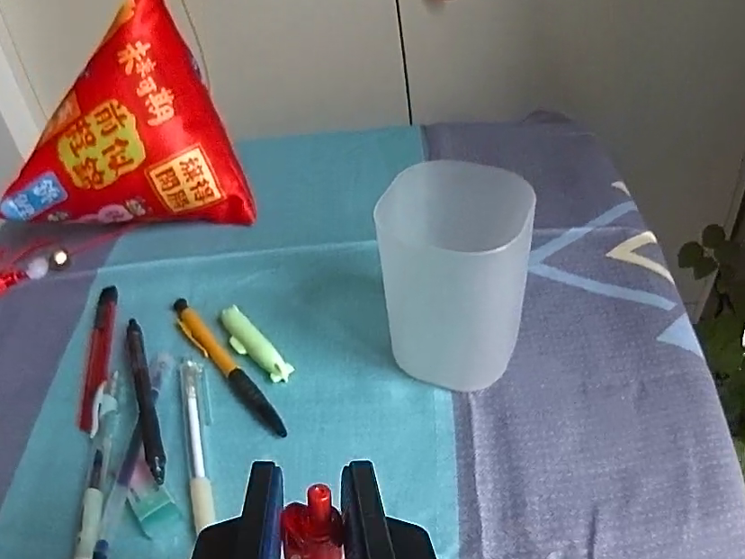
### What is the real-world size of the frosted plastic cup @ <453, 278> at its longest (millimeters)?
About 113 millimeters

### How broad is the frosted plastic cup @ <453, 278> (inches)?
About 2.6 inches

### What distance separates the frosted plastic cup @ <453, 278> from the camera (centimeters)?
About 22.1 centimeters

